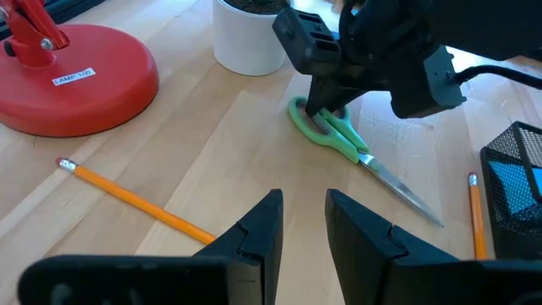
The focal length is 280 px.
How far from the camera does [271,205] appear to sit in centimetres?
8.8

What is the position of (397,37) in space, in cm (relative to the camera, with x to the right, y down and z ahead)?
(9.5, -9.0, 20.8)

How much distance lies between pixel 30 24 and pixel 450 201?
0.401 meters

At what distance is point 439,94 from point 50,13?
42.3 cm

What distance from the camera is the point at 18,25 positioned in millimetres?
212

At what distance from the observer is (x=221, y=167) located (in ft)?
0.832

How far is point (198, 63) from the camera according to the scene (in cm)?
33.9

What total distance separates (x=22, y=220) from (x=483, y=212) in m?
0.399

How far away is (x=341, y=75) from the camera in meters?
0.245

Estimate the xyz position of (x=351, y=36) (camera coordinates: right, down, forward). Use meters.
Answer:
(0.066, -0.099, 0.229)

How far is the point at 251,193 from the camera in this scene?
0.799 feet

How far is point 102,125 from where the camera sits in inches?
9.75

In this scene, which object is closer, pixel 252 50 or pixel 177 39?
pixel 252 50

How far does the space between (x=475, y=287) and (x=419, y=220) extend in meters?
0.252

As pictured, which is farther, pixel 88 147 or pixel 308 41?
pixel 88 147

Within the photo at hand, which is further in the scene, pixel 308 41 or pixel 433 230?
pixel 433 230

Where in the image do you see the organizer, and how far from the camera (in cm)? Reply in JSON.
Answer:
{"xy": [517, 186], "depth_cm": 25.5}

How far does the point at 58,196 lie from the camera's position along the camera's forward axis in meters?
0.208
